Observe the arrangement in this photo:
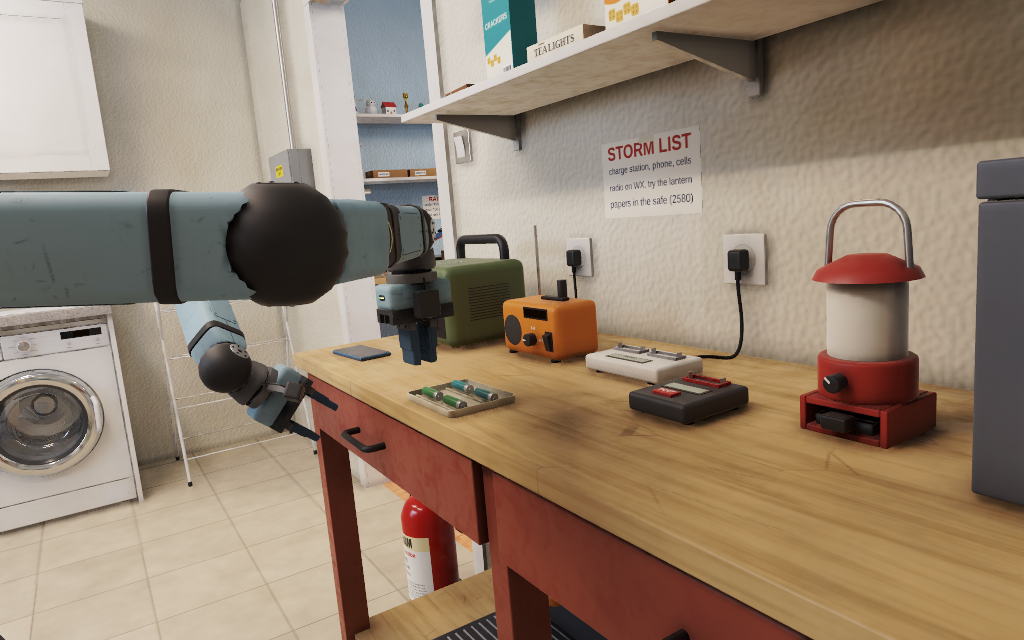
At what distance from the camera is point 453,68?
6.024 feet

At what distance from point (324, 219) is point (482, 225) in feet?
4.365

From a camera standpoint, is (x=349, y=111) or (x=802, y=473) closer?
(x=802, y=473)

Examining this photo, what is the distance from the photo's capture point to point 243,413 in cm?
382.3

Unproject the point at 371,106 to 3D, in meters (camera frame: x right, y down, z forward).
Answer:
(-0.816, -1.239, 3.909)

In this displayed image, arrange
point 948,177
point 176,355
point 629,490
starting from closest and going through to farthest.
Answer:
point 629,490 < point 948,177 < point 176,355

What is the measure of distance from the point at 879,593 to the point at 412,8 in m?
4.351

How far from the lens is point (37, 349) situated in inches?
110.96

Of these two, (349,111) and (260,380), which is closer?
(260,380)

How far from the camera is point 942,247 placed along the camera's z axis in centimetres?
86.7

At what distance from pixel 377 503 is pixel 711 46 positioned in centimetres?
234.5

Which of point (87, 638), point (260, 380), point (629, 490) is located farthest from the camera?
point (87, 638)

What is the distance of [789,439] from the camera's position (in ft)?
2.430

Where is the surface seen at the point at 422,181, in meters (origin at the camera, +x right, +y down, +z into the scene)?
(-0.562, -0.870, 4.230)

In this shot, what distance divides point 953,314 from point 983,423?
0.374 meters

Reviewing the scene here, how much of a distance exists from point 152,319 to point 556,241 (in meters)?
2.808

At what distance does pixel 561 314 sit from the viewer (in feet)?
3.896

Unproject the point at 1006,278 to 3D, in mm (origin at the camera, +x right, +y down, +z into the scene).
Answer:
(386, -32, 525)

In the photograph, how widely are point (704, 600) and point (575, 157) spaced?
1082 millimetres

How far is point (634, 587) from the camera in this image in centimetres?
61.7

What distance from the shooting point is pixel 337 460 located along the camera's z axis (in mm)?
1533

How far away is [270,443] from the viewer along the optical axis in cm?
376.0

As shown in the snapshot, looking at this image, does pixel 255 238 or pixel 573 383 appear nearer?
pixel 255 238
